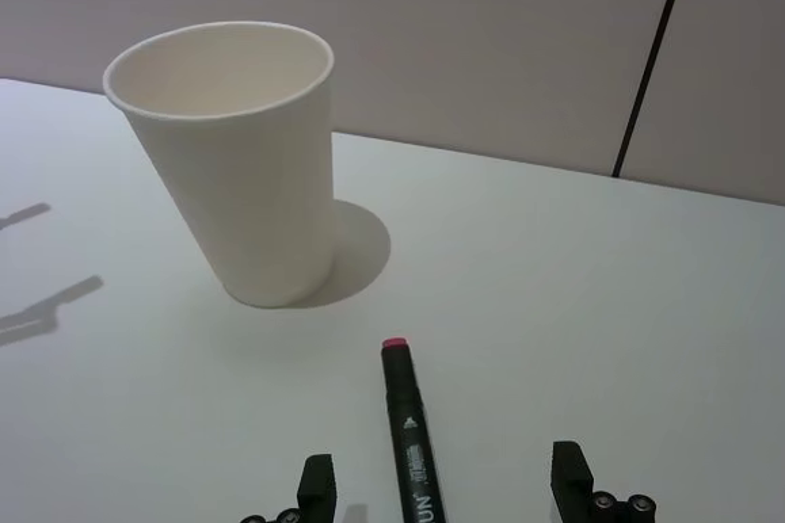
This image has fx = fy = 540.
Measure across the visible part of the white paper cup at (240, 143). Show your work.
Actual size ≈ 13.5 cm
Edge pixels: (204, 25), (290, 306)
Size in the image = sqrt((290 - 204)^2 + (306 - 25)^2) = 294 px
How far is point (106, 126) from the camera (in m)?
0.39
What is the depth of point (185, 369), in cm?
25.2
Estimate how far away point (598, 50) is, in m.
0.30
